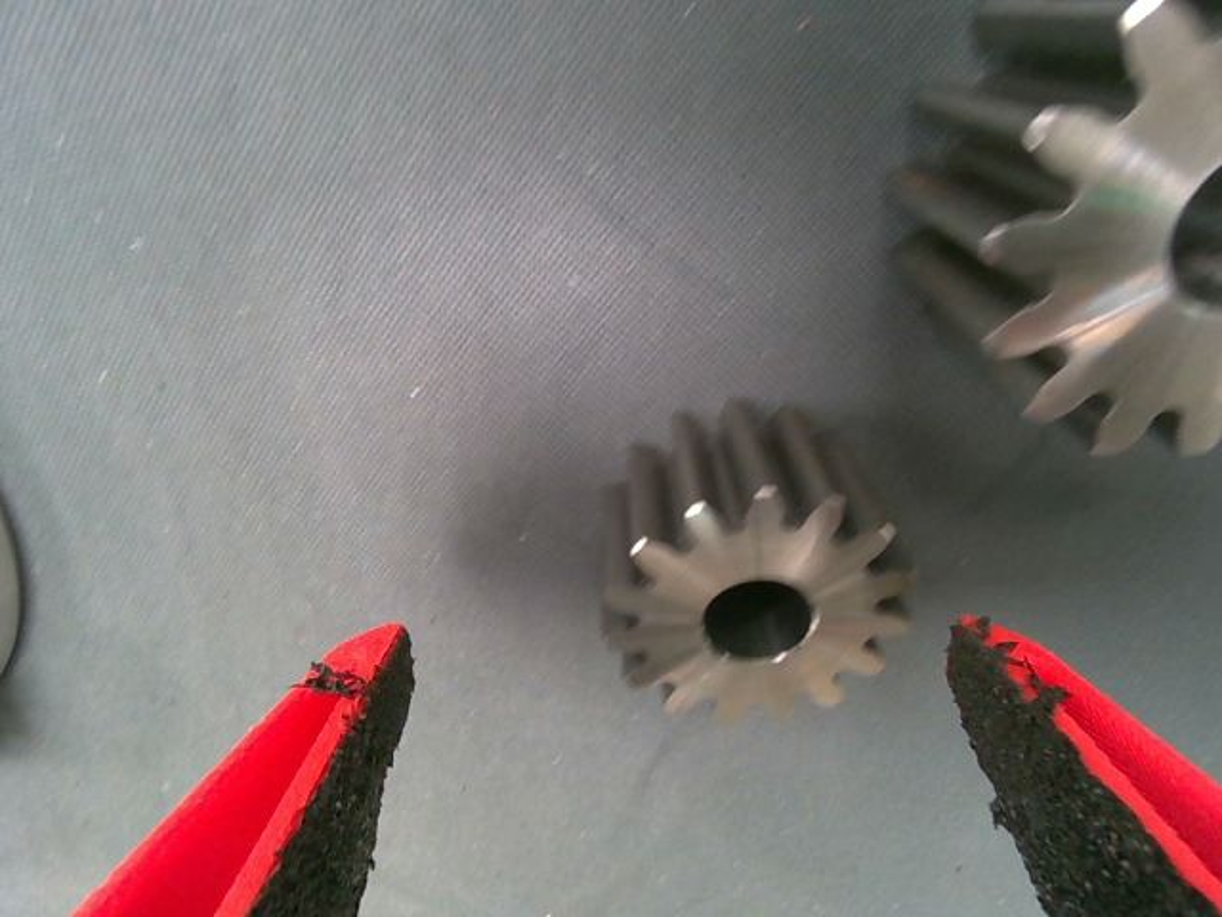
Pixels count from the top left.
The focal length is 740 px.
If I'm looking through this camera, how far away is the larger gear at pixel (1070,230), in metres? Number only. 0.069
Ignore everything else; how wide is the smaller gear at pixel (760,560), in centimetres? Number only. 4.1
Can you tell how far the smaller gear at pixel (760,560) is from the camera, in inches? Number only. 3.8
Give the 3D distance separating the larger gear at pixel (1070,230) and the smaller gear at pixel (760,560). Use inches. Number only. 2.0
